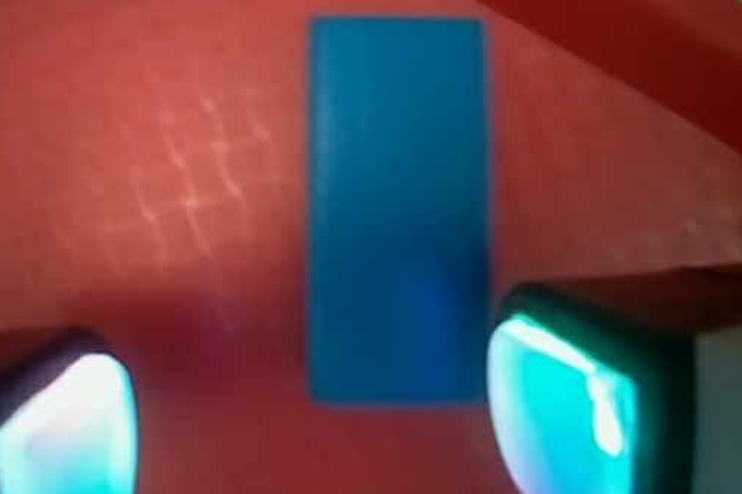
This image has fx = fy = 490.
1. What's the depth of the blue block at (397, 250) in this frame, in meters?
0.076 m
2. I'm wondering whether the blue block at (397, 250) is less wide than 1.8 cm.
no
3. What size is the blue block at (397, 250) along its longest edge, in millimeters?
60 mm
